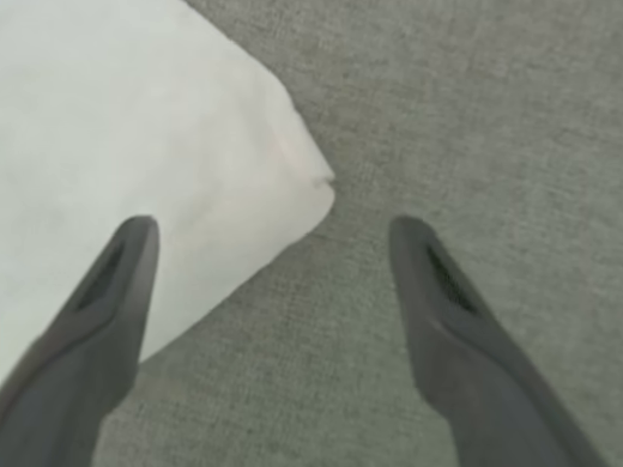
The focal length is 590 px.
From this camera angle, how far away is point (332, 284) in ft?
0.46

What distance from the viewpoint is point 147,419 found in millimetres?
136

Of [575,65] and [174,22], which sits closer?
[174,22]

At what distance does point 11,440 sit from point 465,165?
0.12m

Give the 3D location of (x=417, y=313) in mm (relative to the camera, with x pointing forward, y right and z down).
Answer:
(91, 16, 12)

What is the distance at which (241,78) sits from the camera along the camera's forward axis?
0.433ft

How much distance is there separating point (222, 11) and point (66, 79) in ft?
0.13

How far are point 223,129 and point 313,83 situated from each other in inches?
0.95

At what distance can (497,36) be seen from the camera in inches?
5.70

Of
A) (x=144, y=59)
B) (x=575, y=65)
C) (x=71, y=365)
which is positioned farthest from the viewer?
(x=575, y=65)

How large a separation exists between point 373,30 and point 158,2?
0.05m

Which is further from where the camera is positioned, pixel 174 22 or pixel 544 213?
pixel 544 213

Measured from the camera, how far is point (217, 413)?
138 mm

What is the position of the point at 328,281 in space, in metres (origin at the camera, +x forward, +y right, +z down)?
(0.141, 0.004, 0.011)

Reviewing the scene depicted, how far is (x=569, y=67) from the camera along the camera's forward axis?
0.489 ft

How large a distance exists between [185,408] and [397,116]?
0.09m

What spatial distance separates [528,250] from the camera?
15.0 cm

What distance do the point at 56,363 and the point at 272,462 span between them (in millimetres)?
79

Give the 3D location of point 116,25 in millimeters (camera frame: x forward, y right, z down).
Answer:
(126, -44, -47)

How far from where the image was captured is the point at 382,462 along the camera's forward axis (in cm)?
14.6

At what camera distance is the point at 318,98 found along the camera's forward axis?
0.451 ft

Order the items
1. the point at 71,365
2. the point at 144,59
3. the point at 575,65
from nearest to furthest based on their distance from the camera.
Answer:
the point at 71,365 < the point at 144,59 < the point at 575,65

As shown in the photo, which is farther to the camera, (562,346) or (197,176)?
(562,346)
